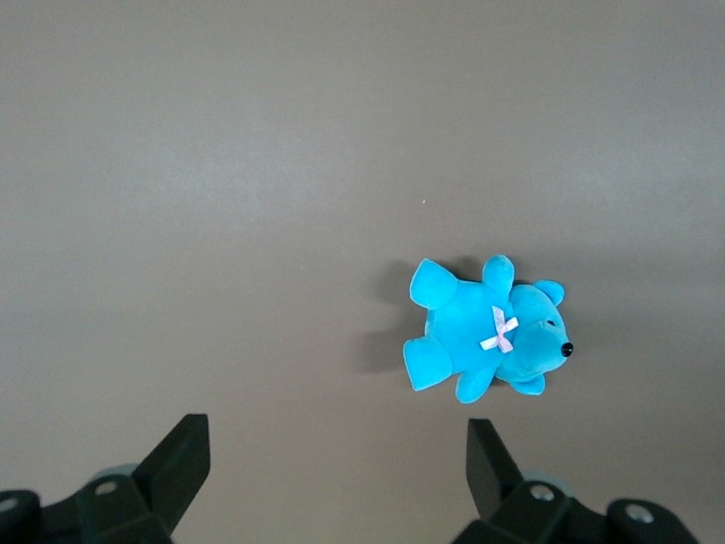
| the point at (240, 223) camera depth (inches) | 21.4 |
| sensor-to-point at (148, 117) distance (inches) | 20.8 |
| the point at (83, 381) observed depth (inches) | 23.0 |
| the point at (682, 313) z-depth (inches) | 21.2 |
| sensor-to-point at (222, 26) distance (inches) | 20.0 |
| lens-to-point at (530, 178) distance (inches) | 20.5 |
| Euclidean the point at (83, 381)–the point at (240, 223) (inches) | 12.1 |
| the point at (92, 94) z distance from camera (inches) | 20.7 |
